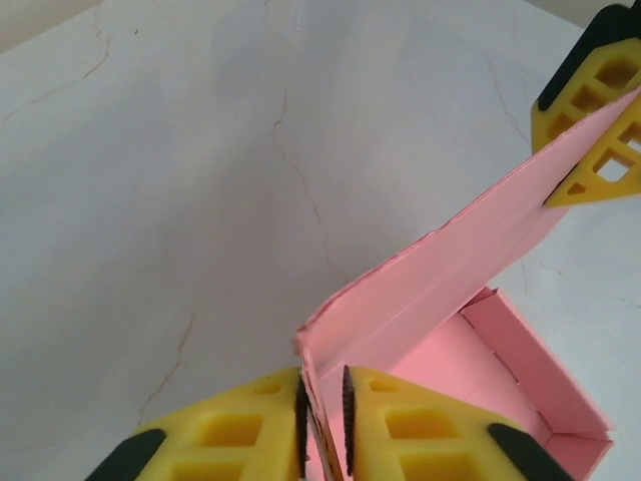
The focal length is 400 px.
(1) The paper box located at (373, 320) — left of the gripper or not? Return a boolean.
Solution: False
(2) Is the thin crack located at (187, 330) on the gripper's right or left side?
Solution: left
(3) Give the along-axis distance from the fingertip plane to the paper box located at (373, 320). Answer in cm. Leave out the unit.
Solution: 1.5
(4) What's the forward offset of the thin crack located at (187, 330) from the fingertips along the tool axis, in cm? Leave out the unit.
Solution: 13.2
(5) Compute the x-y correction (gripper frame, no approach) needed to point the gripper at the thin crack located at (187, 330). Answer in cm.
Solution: left 8.8, down 8.9
